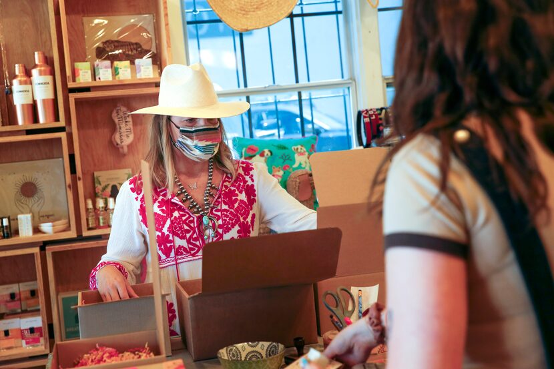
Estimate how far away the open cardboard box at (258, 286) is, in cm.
134.6
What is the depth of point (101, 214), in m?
3.074
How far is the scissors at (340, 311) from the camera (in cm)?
140.3
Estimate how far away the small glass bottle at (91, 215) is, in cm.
305.7
